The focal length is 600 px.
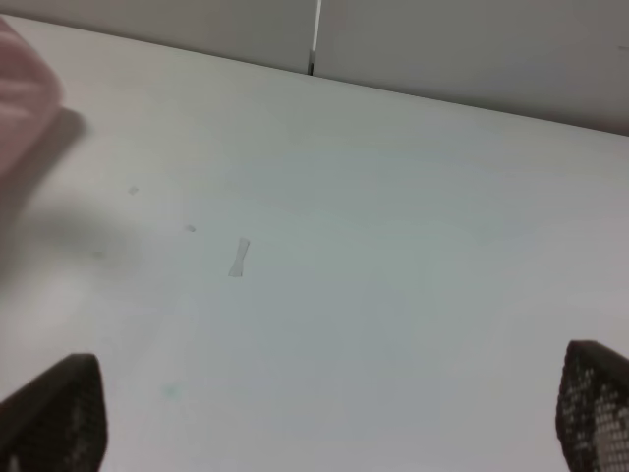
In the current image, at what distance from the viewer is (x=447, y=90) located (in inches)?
27.31

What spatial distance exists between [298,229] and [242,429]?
18.3 cm

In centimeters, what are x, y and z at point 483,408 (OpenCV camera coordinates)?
(11.6, 11.9, 42.1)

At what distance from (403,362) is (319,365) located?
0.06 m

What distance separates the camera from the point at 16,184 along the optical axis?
503 millimetres

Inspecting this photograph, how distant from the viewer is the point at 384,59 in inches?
26.50

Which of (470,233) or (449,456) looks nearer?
(449,456)

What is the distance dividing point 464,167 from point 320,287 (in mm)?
222

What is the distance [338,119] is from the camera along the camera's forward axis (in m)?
0.63

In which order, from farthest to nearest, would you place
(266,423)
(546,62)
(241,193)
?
(546,62)
(241,193)
(266,423)

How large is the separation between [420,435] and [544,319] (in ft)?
0.51

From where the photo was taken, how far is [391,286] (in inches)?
19.06

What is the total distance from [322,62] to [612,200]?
13.42 inches

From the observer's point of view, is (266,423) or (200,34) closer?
(266,423)

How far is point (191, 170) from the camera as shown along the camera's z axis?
54.4 centimetres

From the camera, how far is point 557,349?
1.522 feet

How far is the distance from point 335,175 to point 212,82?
0.19 m

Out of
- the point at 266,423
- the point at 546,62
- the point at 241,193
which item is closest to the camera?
the point at 266,423

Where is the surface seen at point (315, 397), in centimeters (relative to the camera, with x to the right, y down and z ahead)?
(0.0, 10.9, 41.0)

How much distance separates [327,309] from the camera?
46.1cm

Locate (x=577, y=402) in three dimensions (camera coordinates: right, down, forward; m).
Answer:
(0.045, 0.028, 0.104)

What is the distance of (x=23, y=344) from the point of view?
0.41 m
